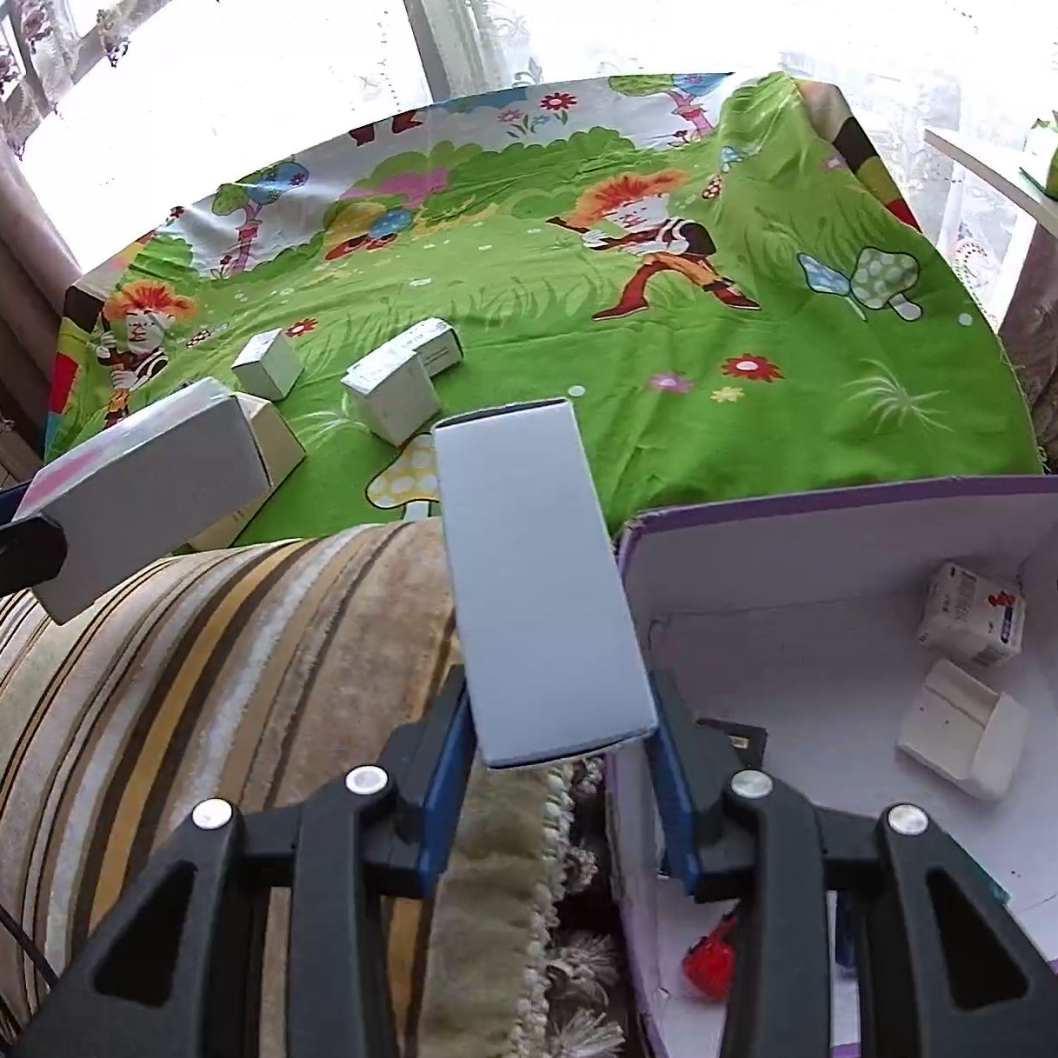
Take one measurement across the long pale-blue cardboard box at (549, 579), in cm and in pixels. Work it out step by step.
True span ≈ 3.5 cm
Edges: (454, 599), (617, 566)
Span in pixels = √((617 - 454)² + (599 - 566)²) = 166 px
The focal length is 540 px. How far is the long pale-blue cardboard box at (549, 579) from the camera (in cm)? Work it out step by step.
Depth = focal length · true span / span in pixels = 540 · 3.5 / 166 = 11.4 cm
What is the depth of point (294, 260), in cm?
54.3
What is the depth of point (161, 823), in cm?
10.2
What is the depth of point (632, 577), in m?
0.24
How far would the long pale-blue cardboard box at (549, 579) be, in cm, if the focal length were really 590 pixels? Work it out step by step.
Depth = focal length · true span / span in pixels = 590 · 3.5 / 166 = 12.4 cm
